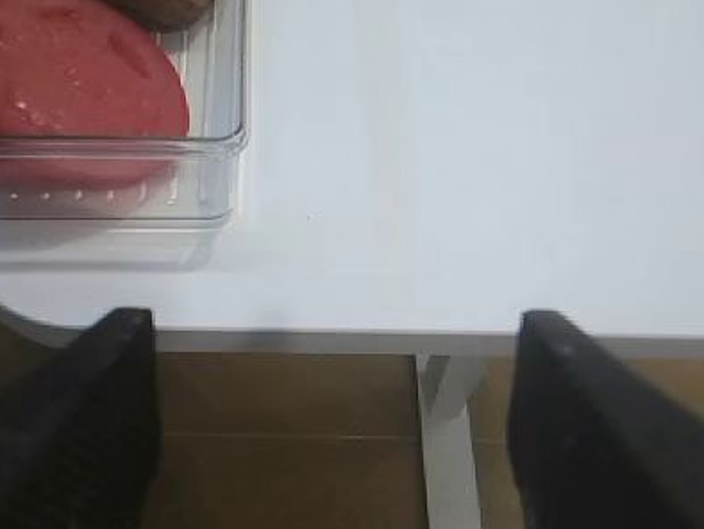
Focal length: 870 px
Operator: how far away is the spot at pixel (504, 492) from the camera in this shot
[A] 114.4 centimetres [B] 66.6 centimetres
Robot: [A] 114.4 centimetres
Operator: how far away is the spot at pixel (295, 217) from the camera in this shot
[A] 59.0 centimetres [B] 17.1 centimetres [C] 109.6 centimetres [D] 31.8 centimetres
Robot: [D] 31.8 centimetres
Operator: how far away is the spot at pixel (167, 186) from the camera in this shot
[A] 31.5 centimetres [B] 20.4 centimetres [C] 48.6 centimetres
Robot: [A] 31.5 centimetres
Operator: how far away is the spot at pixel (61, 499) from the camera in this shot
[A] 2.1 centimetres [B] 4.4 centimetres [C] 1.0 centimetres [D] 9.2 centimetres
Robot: [D] 9.2 centimetres
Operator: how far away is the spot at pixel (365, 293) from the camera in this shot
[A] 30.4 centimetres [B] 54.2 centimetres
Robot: [A] 30.4 centimetres
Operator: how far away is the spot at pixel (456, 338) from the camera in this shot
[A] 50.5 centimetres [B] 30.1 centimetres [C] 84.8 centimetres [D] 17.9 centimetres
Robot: [B] 30.1 centimetres
